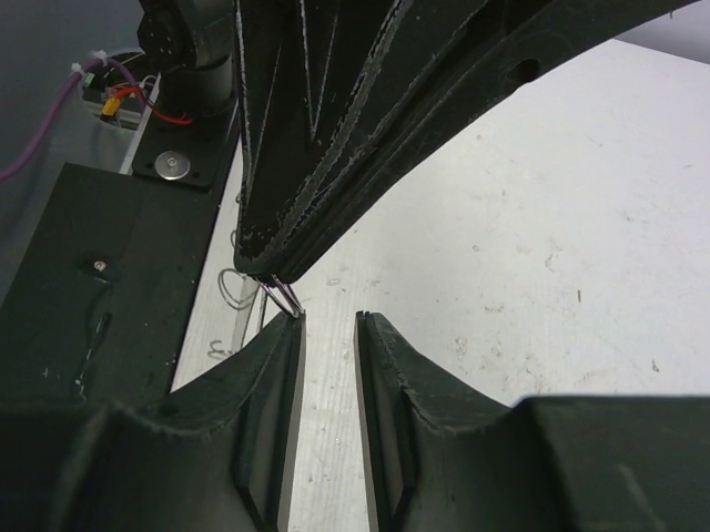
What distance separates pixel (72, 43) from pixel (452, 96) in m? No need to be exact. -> ~0.48 metres.
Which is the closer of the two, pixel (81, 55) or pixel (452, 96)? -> Pixel (452, 96).
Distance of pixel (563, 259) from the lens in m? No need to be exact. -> ~0.48 metres.
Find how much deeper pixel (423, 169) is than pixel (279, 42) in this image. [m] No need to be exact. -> ~0.36 metres.
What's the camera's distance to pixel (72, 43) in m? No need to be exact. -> ~0.45 metres.
